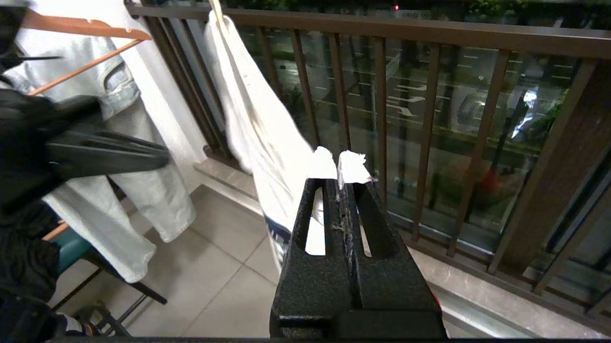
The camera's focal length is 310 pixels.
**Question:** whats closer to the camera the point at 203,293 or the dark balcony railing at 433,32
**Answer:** That would be the dark balcony railing at 433,32.

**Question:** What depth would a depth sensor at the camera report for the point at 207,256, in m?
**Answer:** About 1.680 m.

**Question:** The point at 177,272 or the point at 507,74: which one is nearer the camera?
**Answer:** The point at 507,74 is nearer.

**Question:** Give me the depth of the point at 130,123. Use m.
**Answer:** Around 1.011 m.

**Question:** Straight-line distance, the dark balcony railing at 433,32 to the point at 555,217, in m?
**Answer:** Roughly 0.546 m.

